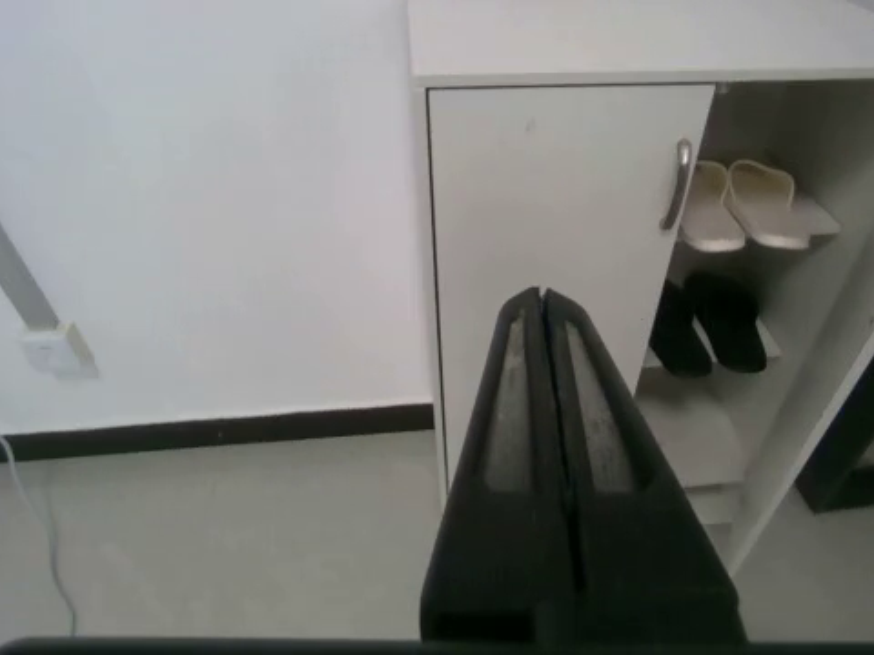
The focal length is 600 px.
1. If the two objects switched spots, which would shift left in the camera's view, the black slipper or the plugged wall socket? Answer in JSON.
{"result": "the black slipper"}
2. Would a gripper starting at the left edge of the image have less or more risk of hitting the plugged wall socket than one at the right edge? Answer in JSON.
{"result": "more"}
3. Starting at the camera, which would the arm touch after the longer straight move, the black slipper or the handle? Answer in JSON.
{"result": "the black slipper"}
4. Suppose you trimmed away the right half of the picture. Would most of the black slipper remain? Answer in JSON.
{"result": "no"}
